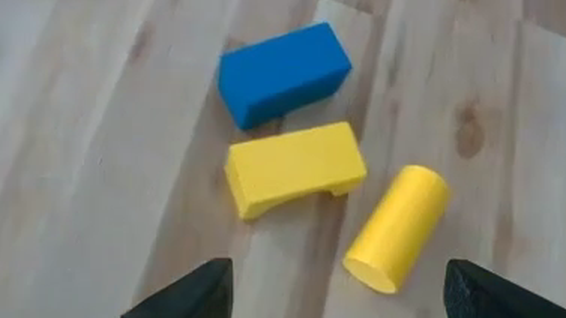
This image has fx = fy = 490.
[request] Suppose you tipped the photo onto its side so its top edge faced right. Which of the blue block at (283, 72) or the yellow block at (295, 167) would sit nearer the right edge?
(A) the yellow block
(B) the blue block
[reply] B
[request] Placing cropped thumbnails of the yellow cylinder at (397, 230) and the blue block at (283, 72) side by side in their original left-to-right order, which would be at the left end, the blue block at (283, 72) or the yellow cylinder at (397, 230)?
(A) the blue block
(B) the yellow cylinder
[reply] A
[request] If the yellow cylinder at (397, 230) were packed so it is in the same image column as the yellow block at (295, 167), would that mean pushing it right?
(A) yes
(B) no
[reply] B
